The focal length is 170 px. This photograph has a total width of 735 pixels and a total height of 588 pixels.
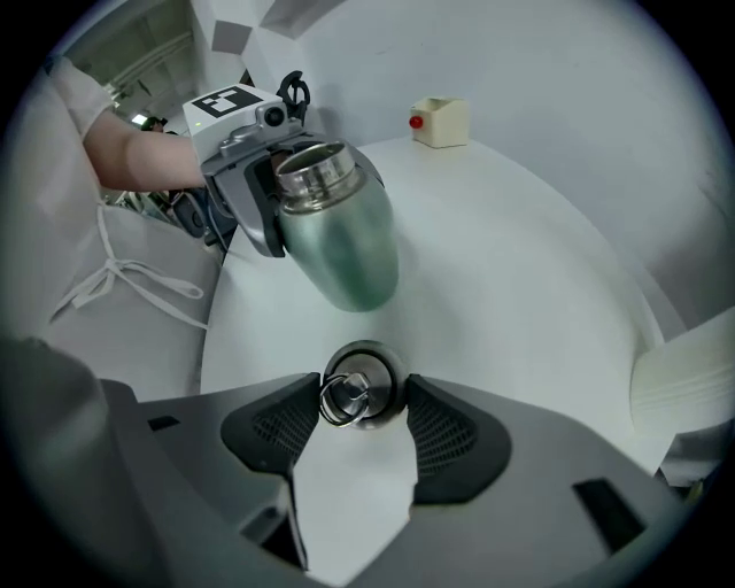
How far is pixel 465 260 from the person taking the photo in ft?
0.556

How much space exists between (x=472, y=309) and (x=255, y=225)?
0.581ft

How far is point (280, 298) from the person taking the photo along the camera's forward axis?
19.9 centimetres

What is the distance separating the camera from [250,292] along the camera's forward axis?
21.6cm

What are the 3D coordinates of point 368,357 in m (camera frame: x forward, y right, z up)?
(0.095, 0.001, -0.038)

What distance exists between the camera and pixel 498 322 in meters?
0.133

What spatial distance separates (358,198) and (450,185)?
250mm

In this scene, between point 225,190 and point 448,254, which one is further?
point 448,254

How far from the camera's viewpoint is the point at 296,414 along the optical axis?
6.6 cm

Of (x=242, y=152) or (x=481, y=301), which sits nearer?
(x=242, y=152)

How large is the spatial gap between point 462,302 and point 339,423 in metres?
0.139

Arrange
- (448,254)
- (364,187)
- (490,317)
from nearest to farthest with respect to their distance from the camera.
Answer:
(364,187) < (490,317) < (448,254)

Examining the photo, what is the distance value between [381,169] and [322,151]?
0.275 meters

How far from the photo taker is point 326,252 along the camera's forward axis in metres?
0.082

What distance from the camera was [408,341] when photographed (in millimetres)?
145

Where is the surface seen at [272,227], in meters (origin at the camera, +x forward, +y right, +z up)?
(0.084, -0.050, 0.034)

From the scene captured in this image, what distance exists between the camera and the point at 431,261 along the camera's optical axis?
0.583ft

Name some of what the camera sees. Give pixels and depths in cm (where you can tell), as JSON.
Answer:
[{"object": "small metal lid", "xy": [357, 381], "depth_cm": 8.8}, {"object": "white table", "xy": [517, 287], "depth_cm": 14.2}, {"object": "little yellow box", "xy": [440, 122]}]
